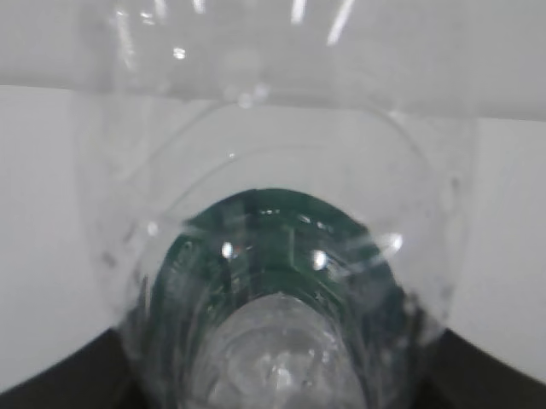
Measured from the camera, point [64, 116] sits behind point [495, 190] by 9 cm.
Measured from the camera, point [526, 65] sits behind point [525, 378] by 25 cm.
From the camera's viewpoint, the farther of point [55, 153] and point [531, 198] is point [55, 153].
The distance from the camera to point [49, 135] comes out to 30 cm.
